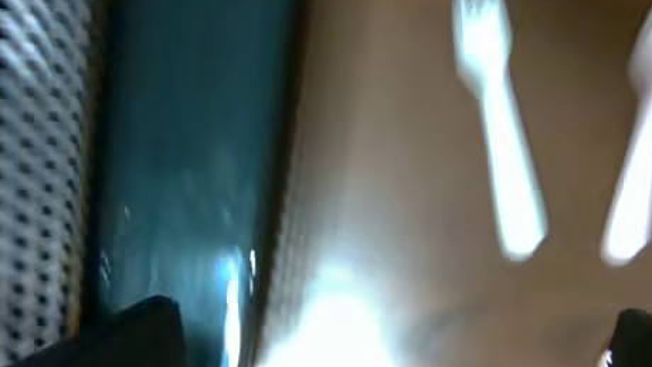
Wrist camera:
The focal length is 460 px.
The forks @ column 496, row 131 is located 19cm from the end effector's fingertips.
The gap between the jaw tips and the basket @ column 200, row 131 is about 22cm.
